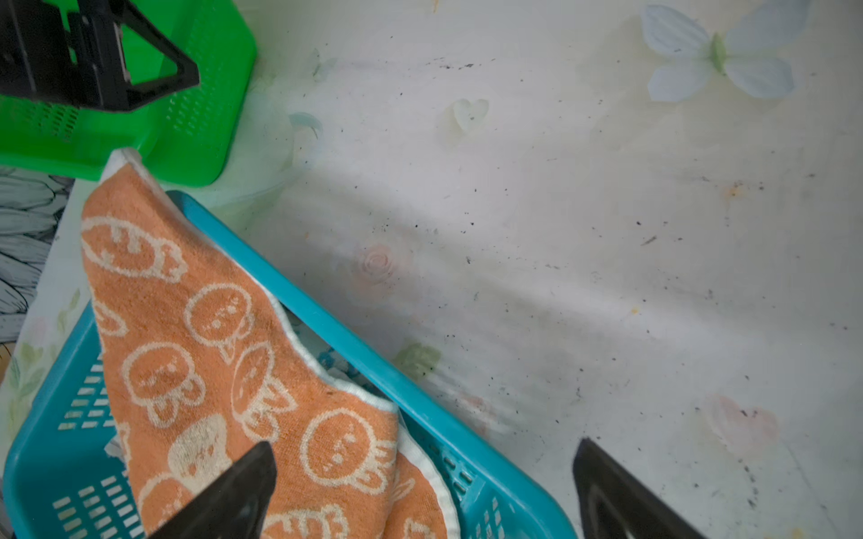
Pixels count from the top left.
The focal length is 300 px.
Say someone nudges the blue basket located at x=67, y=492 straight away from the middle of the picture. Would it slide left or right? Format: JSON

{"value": "left"}

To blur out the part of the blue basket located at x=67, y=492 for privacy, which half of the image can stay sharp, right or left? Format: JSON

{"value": "right"}

